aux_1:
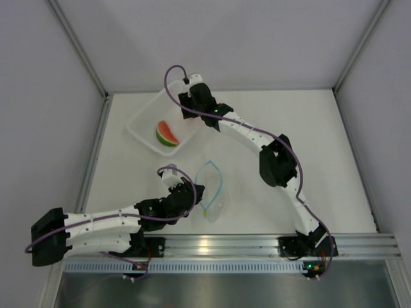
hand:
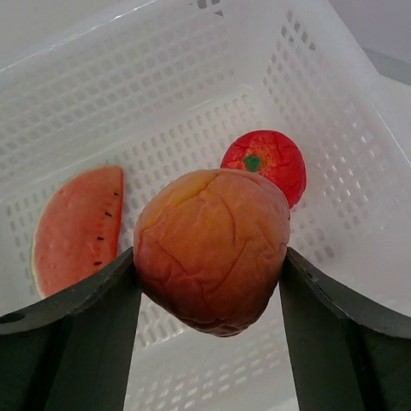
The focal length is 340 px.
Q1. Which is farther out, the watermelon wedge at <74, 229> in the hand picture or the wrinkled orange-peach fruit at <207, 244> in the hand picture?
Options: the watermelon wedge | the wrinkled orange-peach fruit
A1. the watermelon wedge

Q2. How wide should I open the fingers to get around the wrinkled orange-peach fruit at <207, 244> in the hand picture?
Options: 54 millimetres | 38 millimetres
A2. 54 millimetres

